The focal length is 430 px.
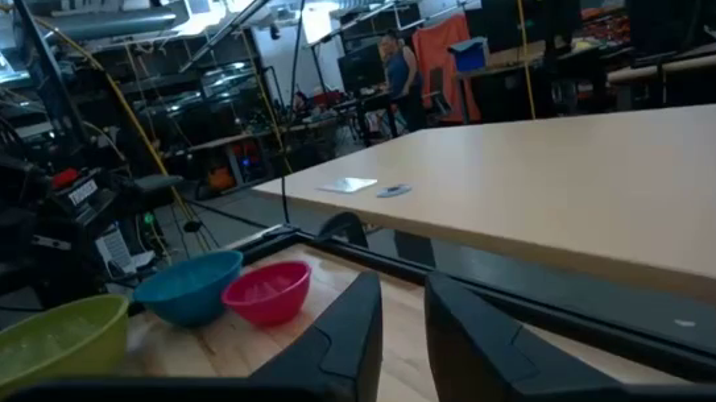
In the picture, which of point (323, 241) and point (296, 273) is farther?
point (323, 241)

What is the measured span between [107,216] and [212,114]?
15.433ft

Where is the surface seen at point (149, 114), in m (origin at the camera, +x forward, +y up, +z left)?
(4.970, 1.008, 2.418)

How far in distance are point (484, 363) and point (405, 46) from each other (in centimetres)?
449.6

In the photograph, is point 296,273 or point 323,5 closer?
point 296,273

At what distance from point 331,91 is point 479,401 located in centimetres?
531.7

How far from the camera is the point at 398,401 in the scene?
0.351 meters

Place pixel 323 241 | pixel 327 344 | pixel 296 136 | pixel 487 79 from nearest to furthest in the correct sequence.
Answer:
pixel 327 344
pixel 323 241
pixel 487 79
pixel 296 136

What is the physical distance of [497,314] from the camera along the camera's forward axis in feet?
0.263

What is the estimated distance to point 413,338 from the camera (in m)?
0.436

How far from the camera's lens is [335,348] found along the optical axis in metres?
0.066

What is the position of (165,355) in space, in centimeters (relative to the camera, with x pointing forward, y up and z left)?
(53.4, -19.6, 24.5)

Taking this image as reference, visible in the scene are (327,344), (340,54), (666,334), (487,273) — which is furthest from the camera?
(340,54)

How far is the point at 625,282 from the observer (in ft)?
1.310

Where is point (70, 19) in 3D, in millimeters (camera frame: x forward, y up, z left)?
(4748, 2011, 3180)

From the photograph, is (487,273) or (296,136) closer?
(487,273)

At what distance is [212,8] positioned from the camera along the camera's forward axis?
537.2cm

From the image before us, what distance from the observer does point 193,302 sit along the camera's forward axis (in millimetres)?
576

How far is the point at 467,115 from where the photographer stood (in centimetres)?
339.4

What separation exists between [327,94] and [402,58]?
45.02 inches

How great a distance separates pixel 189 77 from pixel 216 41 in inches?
22.79

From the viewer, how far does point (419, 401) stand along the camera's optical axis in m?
0.345

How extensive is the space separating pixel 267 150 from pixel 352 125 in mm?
1056
